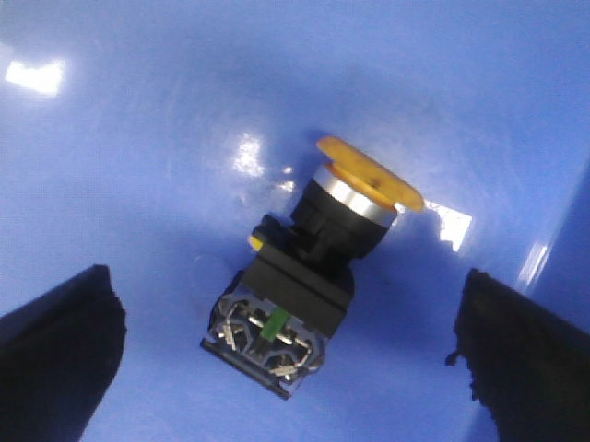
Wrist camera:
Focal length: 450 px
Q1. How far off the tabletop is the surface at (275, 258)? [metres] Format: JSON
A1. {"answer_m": 0.035}

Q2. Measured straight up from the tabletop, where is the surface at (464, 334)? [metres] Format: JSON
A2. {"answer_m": 0.071}

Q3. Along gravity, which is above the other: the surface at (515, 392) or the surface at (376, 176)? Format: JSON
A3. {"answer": "surface at (515, 392)"}

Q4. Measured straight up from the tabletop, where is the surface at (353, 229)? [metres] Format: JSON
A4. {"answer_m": 0.036}

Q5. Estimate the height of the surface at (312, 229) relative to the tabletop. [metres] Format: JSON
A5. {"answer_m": 0.033}

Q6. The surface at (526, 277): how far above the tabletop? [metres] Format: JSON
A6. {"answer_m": 0.000}

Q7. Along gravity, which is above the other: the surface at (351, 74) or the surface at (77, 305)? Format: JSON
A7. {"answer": "surface at (77, 305)"}

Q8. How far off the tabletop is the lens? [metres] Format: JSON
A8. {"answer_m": 0.165}

